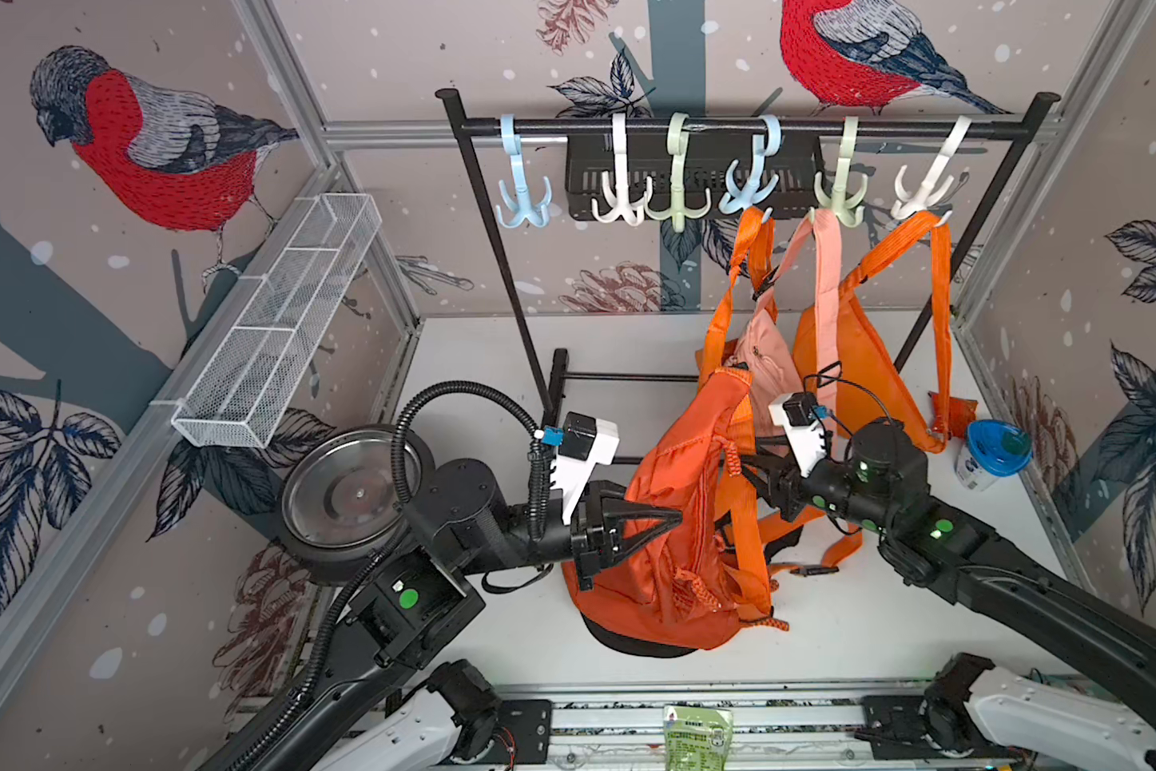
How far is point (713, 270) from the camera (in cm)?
118.2
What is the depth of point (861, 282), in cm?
80.9
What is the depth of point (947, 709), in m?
0.66
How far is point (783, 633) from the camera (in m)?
0.82
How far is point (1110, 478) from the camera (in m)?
0.85
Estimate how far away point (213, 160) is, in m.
0.76
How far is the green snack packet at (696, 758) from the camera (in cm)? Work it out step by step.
Edges: (664, 757), (729, 759)
Real span ≈ 8.0 cm
Span in pixels = √((729 - 664)² + (759 - 757)²) = 65 px
Focal length ≈ 580 px
Depth = focal length · real span / span in pixels = 580 · 8.0 / 65 = 71.4 cm
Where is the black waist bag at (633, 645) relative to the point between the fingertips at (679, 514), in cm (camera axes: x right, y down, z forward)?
-5.3, 24.3, 24.8
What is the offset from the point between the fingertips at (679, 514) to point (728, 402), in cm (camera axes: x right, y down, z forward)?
4.6, -10.8, -1.1
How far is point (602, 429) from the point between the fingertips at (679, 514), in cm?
12.1
